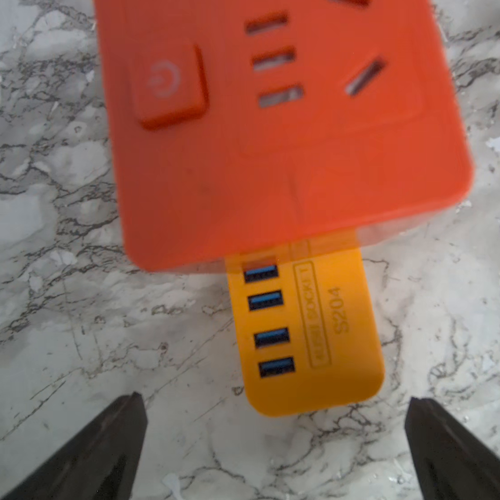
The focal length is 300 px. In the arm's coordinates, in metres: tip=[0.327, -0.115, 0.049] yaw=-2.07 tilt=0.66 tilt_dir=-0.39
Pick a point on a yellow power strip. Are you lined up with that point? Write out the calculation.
Yellow power strip: at (302, 310)
Where the gripper would land if lowered vertically: (275, 400)
Gap right in the image ≈ 0.010 m
Gap up in the image ≈ 0.028 m
Image right, in the arm's axes = (cos(yaw), sin(yaw)) = (cos(-2.07), sin(-2.07)) = (-0.479, -0.878)
Image up, in the arm's axes = (-sin(yaw), cos(yaw)) = (0.878, -0.479)
Move = gap right × image right + gap up × image up = 0.010 × (-0.479, -0.878) + 0.028 × (0.878, -0.479) = (0.020, -0.022) m
New position = tip + move = (0.327, -0.115) + (0.020, -0.022) = (0.347, -0.137) m
Length of the move = √(0.020² + (-0.022)²) = 0.030 m
Lined up (within 0.02 m)? 0.030 ≥ 0.02, so no
